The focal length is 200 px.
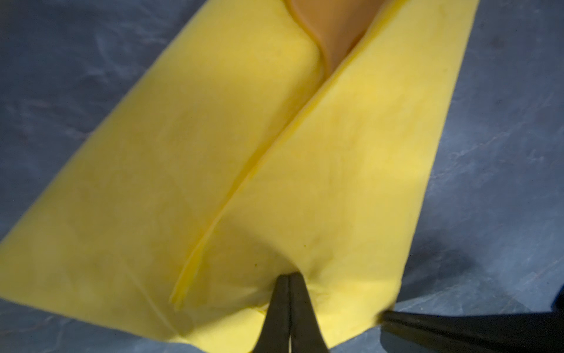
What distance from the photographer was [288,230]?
8.3 cm

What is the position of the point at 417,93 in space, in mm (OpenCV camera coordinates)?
(52, -30, 78)

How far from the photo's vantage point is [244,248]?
0.260ft

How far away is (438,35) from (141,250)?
130mm

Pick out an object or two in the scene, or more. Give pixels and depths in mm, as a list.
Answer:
- orange utensil [335,30]: 63 mm

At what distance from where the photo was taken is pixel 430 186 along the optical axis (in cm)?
10.7

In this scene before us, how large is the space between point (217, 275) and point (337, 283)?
0.058 m

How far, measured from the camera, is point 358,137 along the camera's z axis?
0.076 m

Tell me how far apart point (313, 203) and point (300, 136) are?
0.027m

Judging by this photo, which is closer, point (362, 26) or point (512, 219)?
point (362, 26)

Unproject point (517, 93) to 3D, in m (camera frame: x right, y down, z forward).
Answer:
(0.124, -0.040, 0.105)

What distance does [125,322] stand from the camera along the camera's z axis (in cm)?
7.5

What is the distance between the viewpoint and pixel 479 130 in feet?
0.346

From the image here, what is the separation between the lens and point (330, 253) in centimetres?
9.2

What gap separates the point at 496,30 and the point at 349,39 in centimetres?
8.0

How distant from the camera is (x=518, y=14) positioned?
8.9 centimetres

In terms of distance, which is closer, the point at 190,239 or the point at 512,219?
the point at 190,239

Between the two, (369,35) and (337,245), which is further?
(337,245)
